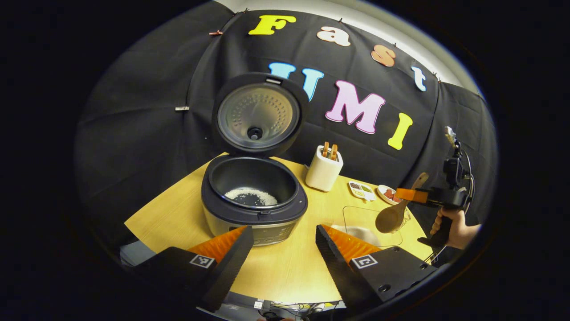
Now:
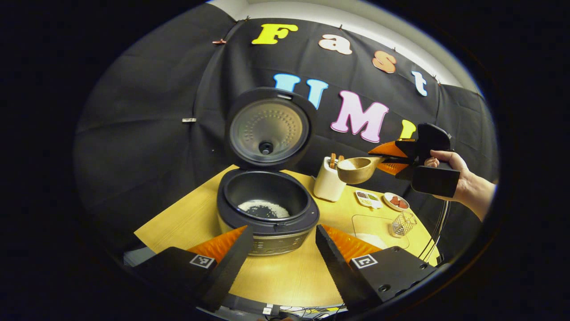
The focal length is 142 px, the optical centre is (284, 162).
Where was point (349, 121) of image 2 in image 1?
[344, 111]
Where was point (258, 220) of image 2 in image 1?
[244, 208]
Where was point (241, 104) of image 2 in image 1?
[229, 88]
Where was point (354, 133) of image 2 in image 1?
[349, 123]
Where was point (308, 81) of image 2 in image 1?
[304, 70]
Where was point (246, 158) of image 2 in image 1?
[234, 143]
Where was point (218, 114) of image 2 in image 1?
[212, 102]
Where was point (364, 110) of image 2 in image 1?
[360, 101]
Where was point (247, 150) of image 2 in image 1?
[235, 135]
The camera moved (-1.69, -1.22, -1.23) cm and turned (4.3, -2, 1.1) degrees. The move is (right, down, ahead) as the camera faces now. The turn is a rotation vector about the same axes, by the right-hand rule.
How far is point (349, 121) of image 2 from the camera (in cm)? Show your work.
Match in image 1: (344, 111)
Lens distortion: too large to triangulate
Depth ~ 76.6 cm
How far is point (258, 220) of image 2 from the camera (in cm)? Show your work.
Match in image 1: (244, 208)
Lens distortion: too large to triangulate
Depth ~ 24.0 cm
